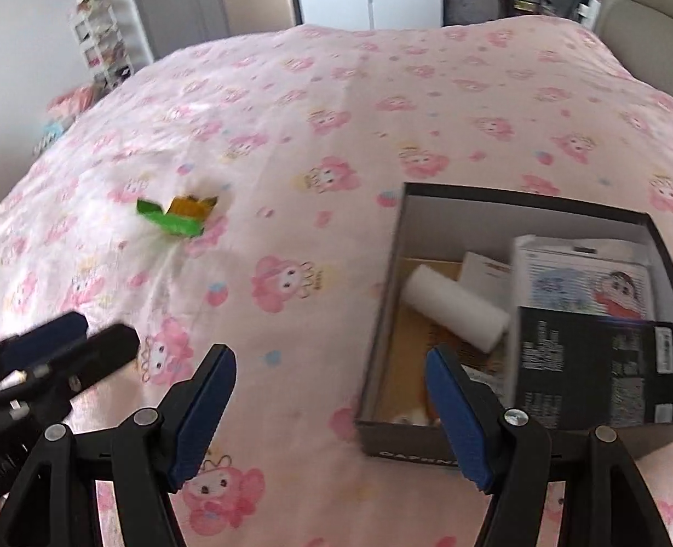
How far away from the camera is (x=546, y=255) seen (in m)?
0.276

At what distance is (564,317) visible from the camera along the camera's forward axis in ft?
0.743

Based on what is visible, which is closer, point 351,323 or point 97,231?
point 351,323

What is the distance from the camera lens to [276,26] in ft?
5.263

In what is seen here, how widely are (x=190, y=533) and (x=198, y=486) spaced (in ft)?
0.156

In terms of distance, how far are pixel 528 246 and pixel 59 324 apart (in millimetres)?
368

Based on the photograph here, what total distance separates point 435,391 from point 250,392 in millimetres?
236

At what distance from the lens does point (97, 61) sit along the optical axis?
1.601m

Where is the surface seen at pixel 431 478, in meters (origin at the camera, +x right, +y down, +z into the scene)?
(0.080, 0.174, 0.239)

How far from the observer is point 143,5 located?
1776 mm

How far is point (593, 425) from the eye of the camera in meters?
0.183

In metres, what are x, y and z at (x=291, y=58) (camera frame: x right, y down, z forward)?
(-0.123, -0.588, 0.784)

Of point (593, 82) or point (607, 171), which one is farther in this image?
point (593, 82)

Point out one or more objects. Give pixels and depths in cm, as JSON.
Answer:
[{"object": "open black cardboard box", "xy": [407, 437], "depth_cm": 19.4}, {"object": "white paper roll", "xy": [457, 305], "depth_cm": 28.6}, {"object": "white cartoon-printed packet", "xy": [586, 277], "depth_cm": 25.5}, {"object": "black printed carton", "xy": [602, 368], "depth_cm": 20.1}, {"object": "pink cartoon-print bedsheet", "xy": [334, 132], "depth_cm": 55.1}]

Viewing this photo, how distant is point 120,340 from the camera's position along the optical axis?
116 millimetres

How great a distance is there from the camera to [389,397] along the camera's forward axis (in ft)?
0.938

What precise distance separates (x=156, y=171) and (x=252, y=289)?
0.355 meters

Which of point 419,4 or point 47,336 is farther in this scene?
point 419,4
